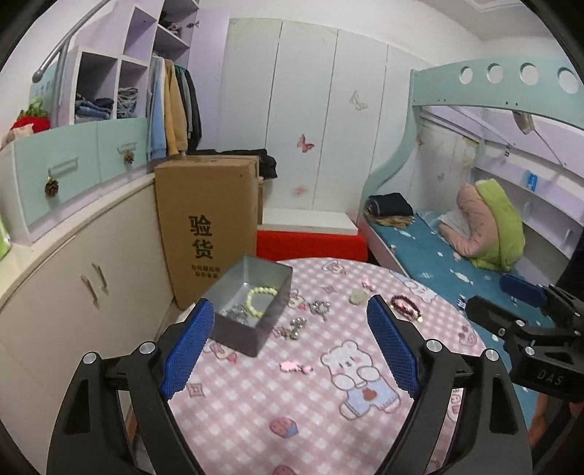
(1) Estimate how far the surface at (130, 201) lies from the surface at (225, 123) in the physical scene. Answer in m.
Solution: 0.955
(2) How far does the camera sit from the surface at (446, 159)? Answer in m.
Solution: 1.516
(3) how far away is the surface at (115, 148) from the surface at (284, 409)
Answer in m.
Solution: 0.986
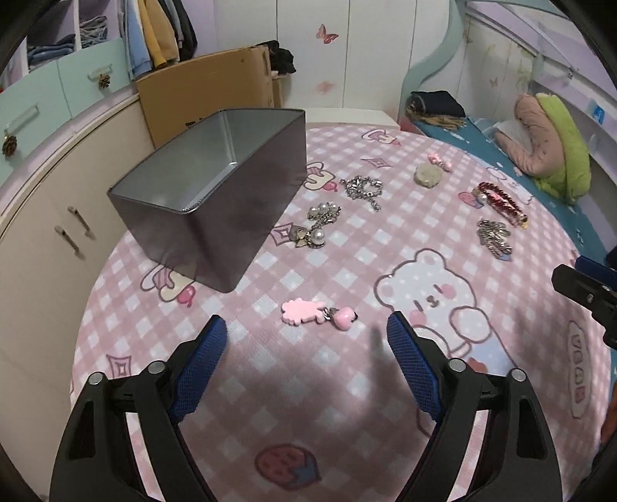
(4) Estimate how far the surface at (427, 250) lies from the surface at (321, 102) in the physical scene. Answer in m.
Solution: 1.448
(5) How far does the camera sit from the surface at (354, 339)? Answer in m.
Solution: 0.127
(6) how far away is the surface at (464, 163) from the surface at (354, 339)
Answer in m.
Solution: 0.290
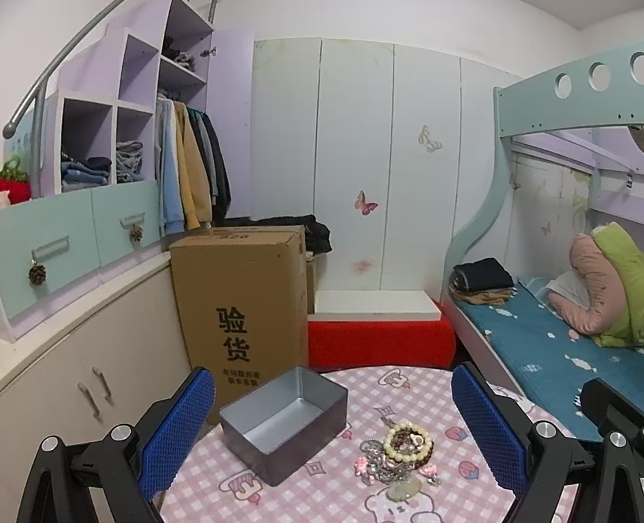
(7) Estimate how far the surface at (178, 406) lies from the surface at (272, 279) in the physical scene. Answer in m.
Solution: 0.867
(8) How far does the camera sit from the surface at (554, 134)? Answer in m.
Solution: 1.019
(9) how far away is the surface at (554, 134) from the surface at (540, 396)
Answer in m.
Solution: 1.201
